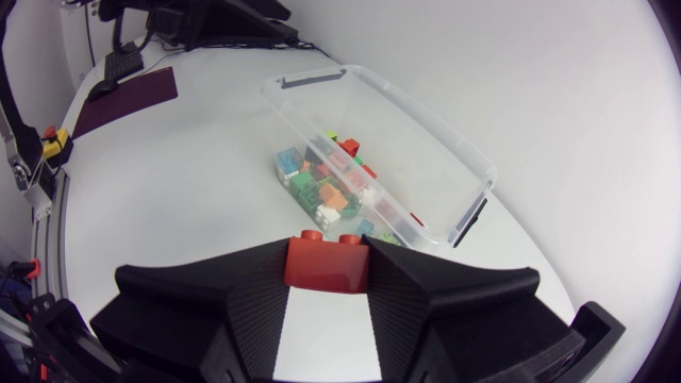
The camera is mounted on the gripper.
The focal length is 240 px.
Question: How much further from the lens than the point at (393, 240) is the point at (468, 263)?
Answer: Roughly 146 millimetres.

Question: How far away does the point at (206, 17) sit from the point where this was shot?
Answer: Roughly 138 millimetres.

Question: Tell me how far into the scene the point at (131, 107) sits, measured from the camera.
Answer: Roughly 455 millimetres.

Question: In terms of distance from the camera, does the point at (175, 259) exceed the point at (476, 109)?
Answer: No.

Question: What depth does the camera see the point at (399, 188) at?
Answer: Roughly 388 millimetres.

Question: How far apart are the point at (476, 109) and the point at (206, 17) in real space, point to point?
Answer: Roughly 577 millimetres.

